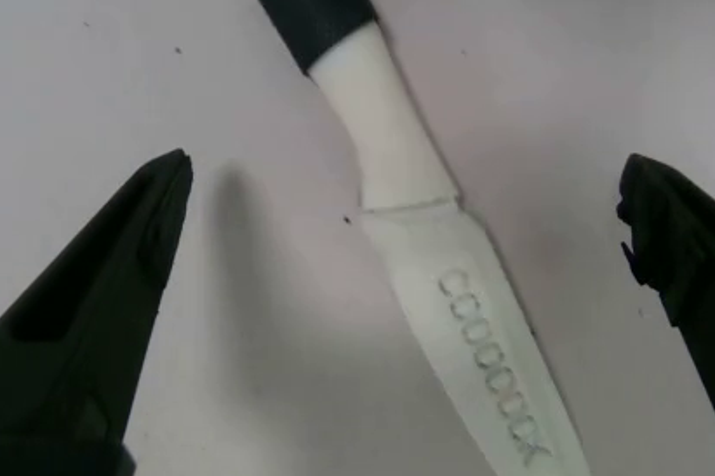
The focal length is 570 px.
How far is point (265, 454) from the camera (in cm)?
14.3
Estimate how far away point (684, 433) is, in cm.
13.7
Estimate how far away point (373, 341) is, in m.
0.14
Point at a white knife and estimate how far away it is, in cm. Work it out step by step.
Position in the image: (453, 289)
Edge pixels: (362, 195), (438, 158)
Span in the image = sqrt((438 - 362)^2 + (195 - 158)^2) = 85 px
Actual span ≈ 2.0 cm
Distance from the camera = focal length * actual span / span in the image = 570 * 2.0 / 85 = 13.4 cm
